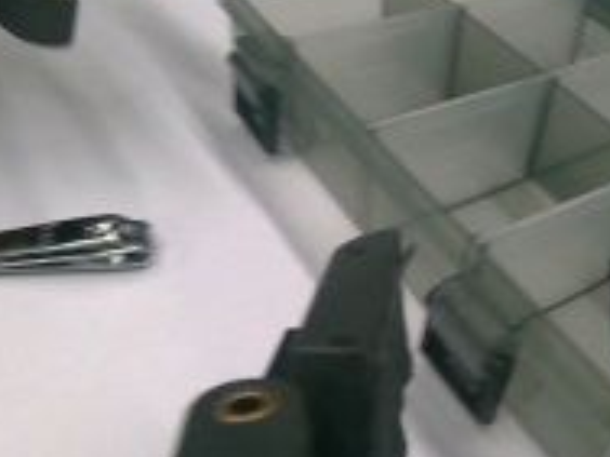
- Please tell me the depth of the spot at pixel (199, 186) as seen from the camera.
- Approximately 23.4 centimeters.
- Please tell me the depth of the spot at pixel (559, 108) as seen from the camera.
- Approximately 20.5 centimeters.
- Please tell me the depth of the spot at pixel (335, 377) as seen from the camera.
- Approximately 7.3 centimeters.
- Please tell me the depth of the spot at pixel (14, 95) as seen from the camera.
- Approximately 27.2 centimeters.
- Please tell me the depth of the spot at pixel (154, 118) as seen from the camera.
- Approximately 26.1 centimeters.
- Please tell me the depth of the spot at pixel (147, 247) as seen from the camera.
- Approximately 20.9 centimeters.
